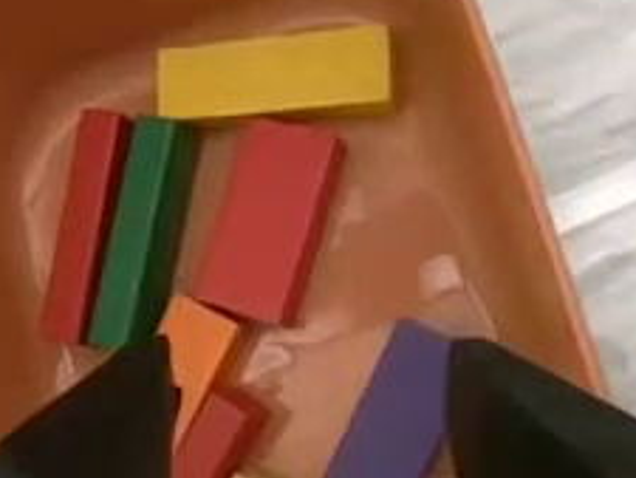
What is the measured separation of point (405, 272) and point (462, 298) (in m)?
0.02

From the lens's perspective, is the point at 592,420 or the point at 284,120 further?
the point at 284,120

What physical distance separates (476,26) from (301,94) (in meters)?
0.08

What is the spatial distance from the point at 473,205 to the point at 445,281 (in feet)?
0.08

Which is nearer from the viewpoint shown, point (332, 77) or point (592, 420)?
point (592, 420)

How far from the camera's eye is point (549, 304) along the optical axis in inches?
8.53

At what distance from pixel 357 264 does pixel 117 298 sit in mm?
76

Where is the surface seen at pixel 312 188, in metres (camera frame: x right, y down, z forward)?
(-0.003, -0.015, 0.279)

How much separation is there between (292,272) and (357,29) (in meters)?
0.08

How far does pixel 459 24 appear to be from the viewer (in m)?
0.23

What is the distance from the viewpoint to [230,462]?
27.7cm

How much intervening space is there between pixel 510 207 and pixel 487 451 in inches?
5.93

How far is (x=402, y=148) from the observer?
0.29 m

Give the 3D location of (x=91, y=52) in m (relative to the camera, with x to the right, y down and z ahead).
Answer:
(-0.076, -0.063, 0.300)

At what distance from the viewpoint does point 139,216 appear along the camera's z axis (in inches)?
11.18

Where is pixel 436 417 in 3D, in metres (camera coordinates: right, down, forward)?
(0.032, 0.050, 0.263)

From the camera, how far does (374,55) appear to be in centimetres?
27.9

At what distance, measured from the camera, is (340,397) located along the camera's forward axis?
0.28 meters

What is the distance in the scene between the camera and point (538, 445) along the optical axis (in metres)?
0.08

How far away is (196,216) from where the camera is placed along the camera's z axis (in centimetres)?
29.8
